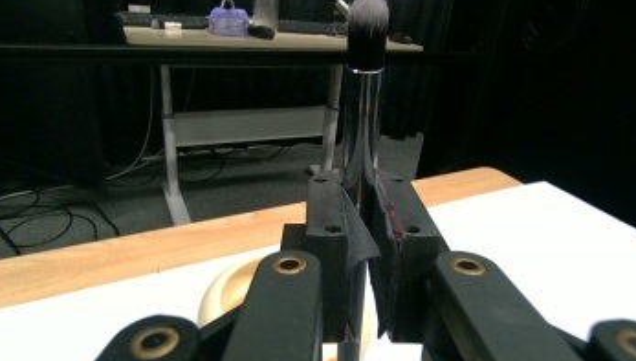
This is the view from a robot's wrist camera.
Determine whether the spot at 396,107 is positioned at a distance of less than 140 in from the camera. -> yes
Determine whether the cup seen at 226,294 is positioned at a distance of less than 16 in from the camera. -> yes
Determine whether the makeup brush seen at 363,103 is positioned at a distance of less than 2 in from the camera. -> no
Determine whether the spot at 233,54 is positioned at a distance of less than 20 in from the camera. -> no
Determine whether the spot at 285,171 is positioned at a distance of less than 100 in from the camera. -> yes
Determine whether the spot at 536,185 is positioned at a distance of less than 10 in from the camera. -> no
